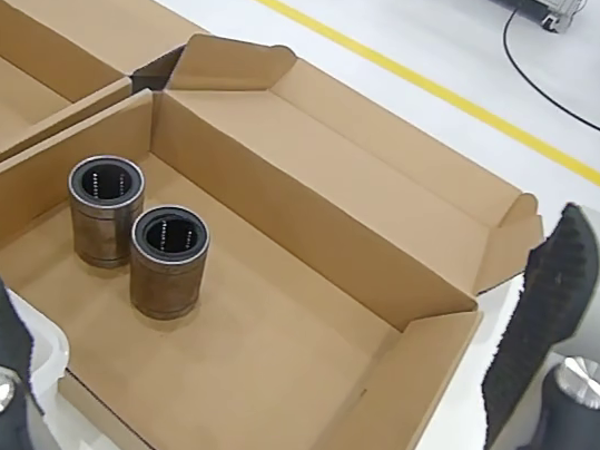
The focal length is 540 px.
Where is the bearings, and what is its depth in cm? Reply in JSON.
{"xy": [105, 209], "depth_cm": 36.6}
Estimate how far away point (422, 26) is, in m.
2.456
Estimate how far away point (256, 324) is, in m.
0.408
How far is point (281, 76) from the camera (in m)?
0.653
